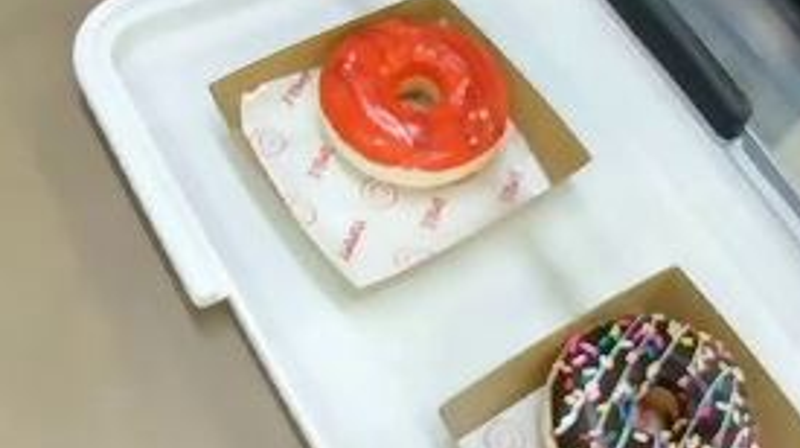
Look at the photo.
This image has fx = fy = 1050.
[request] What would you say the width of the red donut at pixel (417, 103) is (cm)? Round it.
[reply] 9 centimeters
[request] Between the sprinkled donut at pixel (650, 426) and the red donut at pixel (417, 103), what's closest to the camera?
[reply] the sprinkled donut
